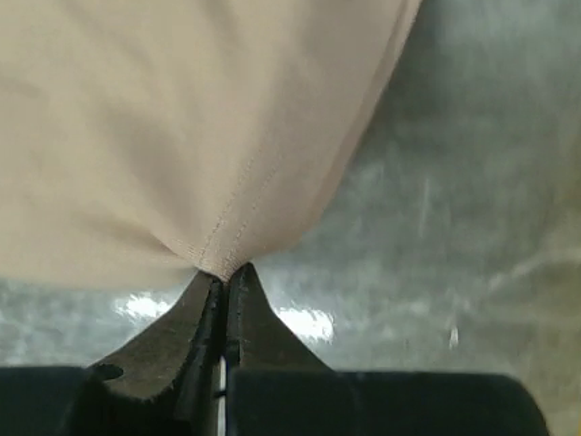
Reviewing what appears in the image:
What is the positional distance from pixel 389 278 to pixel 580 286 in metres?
0.078

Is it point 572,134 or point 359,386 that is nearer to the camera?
point 359,386

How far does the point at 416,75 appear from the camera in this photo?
0.240m

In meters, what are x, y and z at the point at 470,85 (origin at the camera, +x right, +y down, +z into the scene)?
(0.077, -0.057, 0.234)

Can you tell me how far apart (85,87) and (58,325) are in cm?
15.3

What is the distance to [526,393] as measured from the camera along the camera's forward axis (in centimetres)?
3.6

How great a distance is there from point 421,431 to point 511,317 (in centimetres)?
22.7

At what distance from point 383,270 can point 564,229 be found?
0.077 metres

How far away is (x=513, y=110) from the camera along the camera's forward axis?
230 mm

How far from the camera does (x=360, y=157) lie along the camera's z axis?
252mm

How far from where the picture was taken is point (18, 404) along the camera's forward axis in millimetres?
31

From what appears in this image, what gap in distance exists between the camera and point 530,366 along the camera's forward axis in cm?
24.0

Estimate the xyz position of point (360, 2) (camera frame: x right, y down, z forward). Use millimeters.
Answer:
(30, -92, 227)

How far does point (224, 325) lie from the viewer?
0.329ft

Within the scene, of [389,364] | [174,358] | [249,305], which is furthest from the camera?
[389,364]

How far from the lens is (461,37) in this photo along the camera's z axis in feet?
0.764

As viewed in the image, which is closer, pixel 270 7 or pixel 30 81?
pixel 270 7

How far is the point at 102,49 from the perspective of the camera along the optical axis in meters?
0.254

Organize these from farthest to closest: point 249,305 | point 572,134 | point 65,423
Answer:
point 572,134, point 249,305, point 65,423

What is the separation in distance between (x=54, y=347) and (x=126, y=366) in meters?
0.284

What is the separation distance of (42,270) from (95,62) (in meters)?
0.107

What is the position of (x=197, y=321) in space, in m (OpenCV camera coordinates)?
(-0.017, 0.019, 0.096)

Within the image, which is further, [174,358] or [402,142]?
[402,142]
